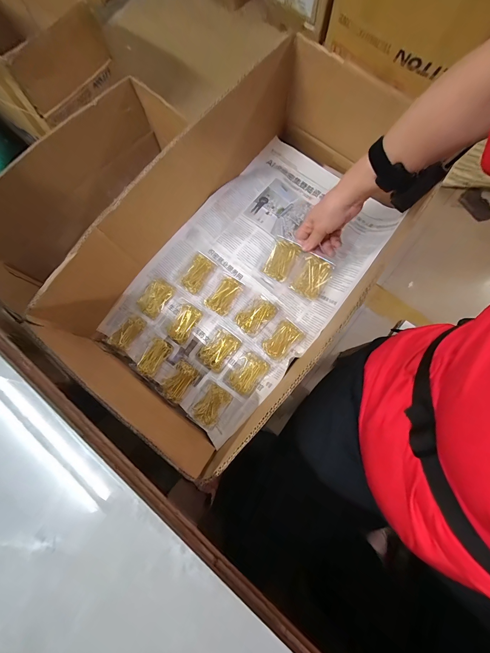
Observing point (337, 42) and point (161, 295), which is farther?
point (337, 42)

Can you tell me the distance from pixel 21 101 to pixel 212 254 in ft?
2.814

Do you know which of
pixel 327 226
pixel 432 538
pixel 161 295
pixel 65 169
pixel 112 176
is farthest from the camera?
pixel 112 176

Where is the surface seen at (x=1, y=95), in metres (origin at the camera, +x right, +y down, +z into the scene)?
(-0.753, -0.717, 0.882)

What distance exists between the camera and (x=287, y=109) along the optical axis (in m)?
0.565

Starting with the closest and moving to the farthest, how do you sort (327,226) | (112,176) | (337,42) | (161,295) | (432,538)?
1. (432,538)
2. (327,226)
3. (161,295)
4. (112,176)
5. (337,42)

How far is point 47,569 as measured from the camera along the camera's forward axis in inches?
10.10

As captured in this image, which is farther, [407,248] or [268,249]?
[407,248]

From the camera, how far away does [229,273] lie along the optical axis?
0.568 metres

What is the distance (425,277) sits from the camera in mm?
1090

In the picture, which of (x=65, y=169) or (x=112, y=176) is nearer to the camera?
(x=65, y=169)

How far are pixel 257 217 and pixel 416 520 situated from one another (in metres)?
0.540

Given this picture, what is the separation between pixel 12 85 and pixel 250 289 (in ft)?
3.114

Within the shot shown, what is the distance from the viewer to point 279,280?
1.747 ft

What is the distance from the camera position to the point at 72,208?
35.41 inches

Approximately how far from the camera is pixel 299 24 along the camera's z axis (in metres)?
1.378

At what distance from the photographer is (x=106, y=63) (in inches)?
38.08

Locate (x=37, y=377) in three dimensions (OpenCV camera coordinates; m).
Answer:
(-0.222, 0.054, 0.304)

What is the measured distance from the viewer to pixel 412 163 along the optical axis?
33.9cm

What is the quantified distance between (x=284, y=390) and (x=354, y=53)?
166.3 cm

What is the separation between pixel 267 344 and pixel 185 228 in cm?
28.4

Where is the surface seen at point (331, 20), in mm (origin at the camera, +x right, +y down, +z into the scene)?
(392, -1389, 1291)

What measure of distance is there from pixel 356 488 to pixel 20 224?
103.8 centimetres
